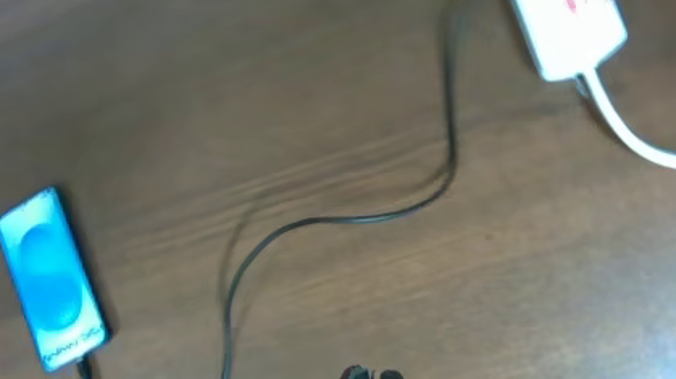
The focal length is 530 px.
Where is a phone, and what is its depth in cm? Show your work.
Position in the image: (33, 228)
Endpoints: (23, 204), (79, 358)
Span in the image = sqrt((79 - 23)^2 + (358 - 204)^2) = 164 px
Real span ≈ 15.8 cm
Depth = focal length * real span / span in the image = 530 * 15.8 / 164 = 51.1 cm
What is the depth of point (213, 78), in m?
0.480
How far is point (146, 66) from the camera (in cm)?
49.7
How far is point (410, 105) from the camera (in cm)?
43.9
